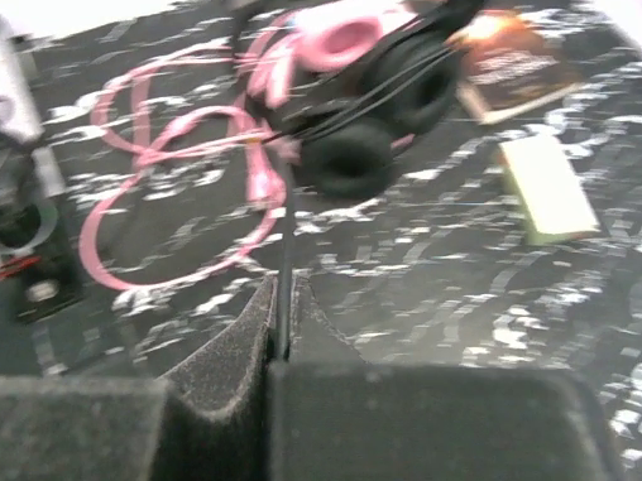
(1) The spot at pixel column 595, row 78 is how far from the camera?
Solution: Approx. 675 mm
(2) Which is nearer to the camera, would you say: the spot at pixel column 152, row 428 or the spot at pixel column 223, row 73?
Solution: The spot at pixel column 152, row 428
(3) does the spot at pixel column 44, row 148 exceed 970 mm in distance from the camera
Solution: No
